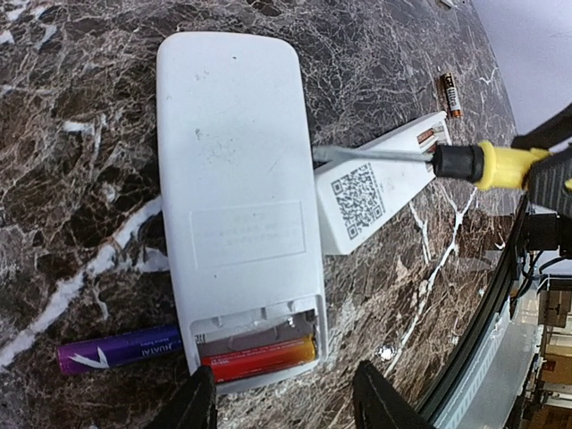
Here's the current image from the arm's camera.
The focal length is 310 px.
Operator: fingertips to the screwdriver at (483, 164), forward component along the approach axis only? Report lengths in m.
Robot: roughly 0.032 m
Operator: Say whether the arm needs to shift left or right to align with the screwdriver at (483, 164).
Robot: right
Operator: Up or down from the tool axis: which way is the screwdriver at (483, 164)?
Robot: up
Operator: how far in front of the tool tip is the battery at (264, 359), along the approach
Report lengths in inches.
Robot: roughly 0.4 in
